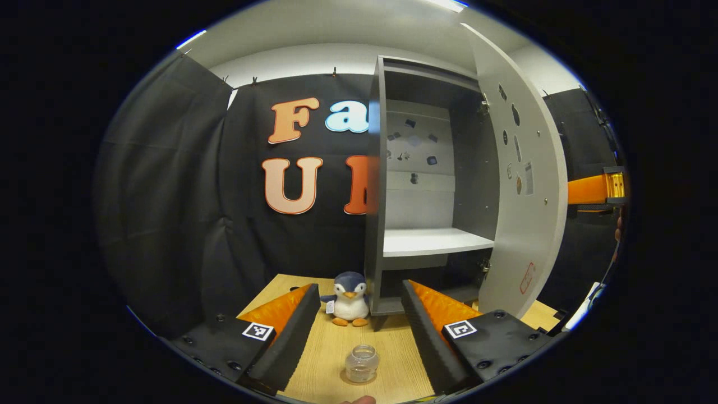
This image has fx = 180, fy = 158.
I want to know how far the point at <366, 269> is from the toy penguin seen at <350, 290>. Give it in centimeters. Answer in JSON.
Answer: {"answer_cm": 15.7}
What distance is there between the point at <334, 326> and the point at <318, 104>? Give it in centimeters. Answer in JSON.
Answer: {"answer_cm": 118.8}
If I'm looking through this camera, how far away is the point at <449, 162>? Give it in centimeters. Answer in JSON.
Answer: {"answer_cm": 68.1}
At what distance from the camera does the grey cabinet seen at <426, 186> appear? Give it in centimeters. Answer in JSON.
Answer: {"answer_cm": 67.1}
